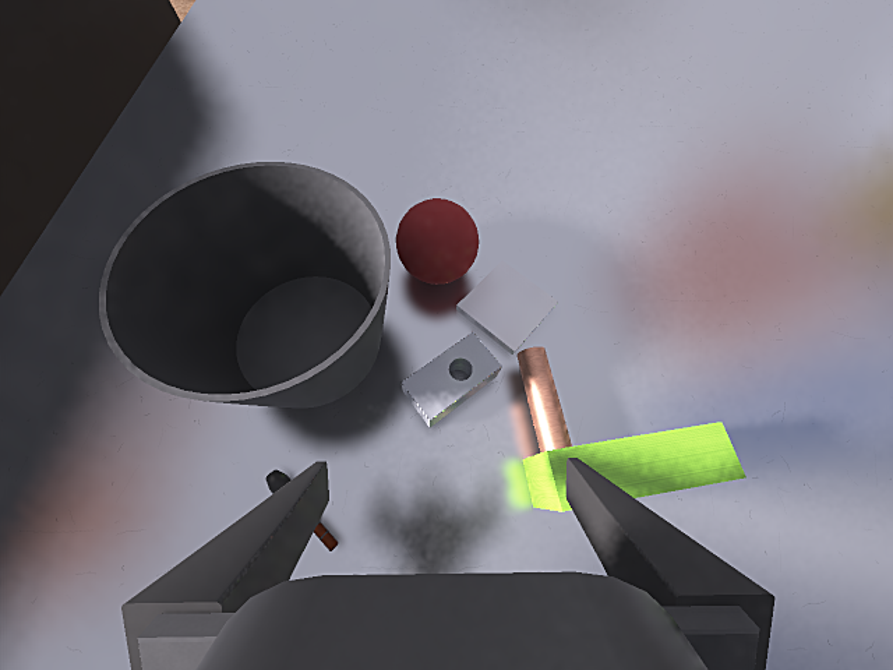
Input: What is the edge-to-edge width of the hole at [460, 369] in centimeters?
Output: Approximately 1.6 centimetres
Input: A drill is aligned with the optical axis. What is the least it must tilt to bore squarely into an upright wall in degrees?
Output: Approximately 67 deg
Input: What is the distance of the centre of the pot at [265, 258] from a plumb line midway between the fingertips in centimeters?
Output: Approximately 14.1 centimetres
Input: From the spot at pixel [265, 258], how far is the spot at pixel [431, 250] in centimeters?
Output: Approximately 12.0 centimetres
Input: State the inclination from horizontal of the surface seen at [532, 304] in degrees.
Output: Approximately 0 deg
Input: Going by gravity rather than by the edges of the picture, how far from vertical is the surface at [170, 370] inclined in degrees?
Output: Approximately 10 deg
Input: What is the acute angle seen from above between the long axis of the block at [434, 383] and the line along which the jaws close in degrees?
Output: Approximately 37 deg
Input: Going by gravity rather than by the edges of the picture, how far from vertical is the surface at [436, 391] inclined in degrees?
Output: Approximately 90 deg
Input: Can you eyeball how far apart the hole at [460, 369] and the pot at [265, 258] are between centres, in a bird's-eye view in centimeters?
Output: Approximately 11.4 centimetres
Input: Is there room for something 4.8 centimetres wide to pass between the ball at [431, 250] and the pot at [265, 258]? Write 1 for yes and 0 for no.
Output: 0
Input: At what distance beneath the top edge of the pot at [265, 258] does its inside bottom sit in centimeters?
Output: Approximately 9.2 centimetres
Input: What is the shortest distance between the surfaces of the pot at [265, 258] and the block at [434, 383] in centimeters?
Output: Approximately 2.4 centimetres
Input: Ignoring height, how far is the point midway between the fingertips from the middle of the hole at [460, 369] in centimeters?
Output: Approximately 7.1 centimetres
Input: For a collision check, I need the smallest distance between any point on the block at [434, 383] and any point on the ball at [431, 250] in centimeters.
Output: Approximately 4.3 centimetres
